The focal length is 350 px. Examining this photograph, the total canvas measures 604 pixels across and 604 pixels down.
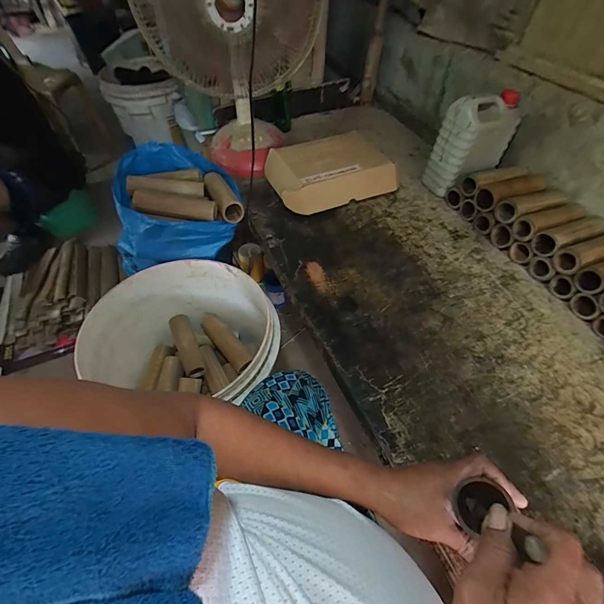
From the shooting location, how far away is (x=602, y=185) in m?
0.761

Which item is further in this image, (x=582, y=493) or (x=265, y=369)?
(x=265, y=369)

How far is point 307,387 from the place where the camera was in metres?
0.622

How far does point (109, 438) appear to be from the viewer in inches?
7.99

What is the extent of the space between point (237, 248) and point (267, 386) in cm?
88.1

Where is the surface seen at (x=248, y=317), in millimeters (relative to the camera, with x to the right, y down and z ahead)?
(-144, 41, 933)

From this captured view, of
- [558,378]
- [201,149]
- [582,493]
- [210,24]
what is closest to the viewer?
[582,493]

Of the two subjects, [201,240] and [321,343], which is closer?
[321,343]

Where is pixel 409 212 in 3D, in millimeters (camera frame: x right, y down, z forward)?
(280, -232, 904)

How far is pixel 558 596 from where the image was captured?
210 millimetres

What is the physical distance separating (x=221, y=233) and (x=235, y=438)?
0.569m

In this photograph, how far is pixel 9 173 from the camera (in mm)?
1304

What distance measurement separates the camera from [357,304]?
70.7cm

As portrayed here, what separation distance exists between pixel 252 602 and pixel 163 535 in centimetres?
9.4

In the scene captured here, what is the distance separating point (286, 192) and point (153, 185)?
1.071 ft

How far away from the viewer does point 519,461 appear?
0.518 meters

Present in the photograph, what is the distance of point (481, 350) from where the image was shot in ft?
2.106

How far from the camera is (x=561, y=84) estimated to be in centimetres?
80.2

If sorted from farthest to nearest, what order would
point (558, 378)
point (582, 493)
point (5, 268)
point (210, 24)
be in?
point (5, 268) > point (210, 24) > point (558, 378) > point (582, 493)

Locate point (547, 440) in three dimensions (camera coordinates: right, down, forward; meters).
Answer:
(0.384, 0.217, 0.540)

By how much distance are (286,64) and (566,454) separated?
110.5cm

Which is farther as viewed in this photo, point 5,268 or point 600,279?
point 5,268

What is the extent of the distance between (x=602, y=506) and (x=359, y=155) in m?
0.855
